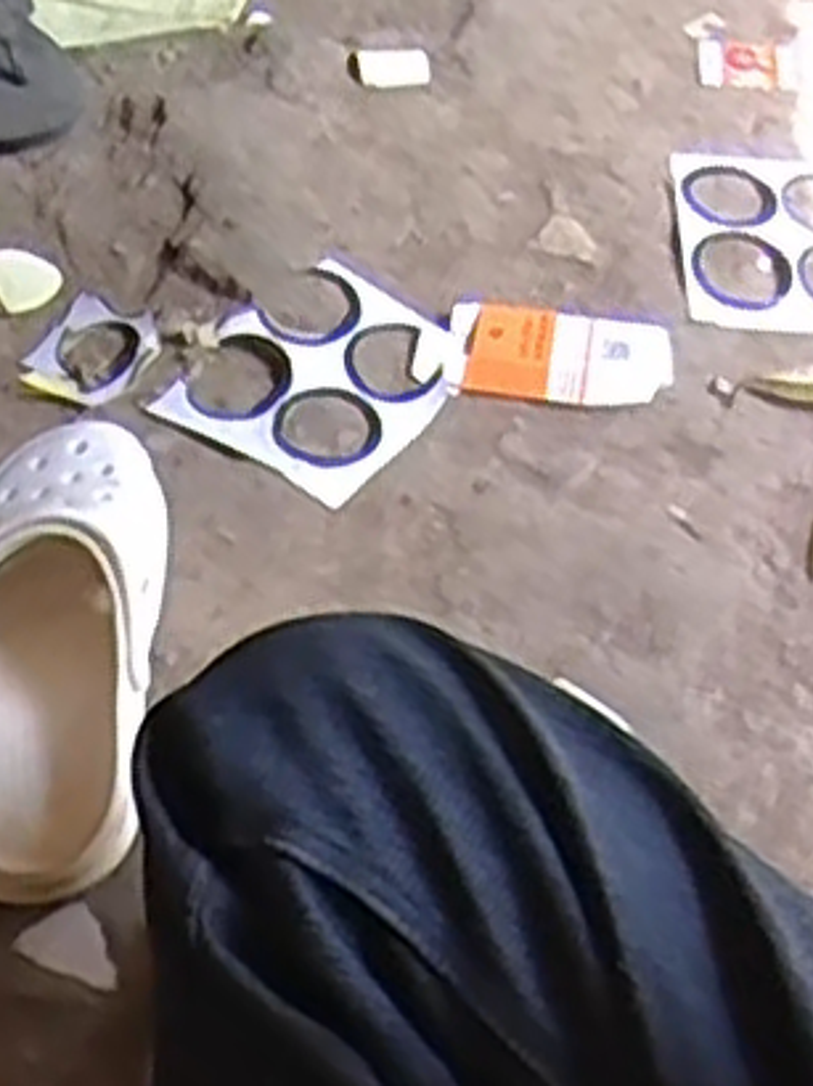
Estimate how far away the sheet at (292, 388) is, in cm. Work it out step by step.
Opposite edges: (216, 322), (409, 446)
Actual span ≈ 12.5 cm
Span in the image = √((409 − 216)² + (446 − 322)²) = 229 px
Focal length ≈ 1540 px
Distance = focal length × actual span / span in the image = 1540 × 12.5 / 229 = 84.1 cm
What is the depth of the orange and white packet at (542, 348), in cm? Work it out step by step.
Opposite edges: (414, 357), (662, 390)
Actual span ≈ 13.7 cm
Span in the image = √((662 − 414)² + (390 − 357)²) = 250 px
Distance = focal length × actual span / span in the image = 1540 × 13.7 / 250 = 84.4 cm
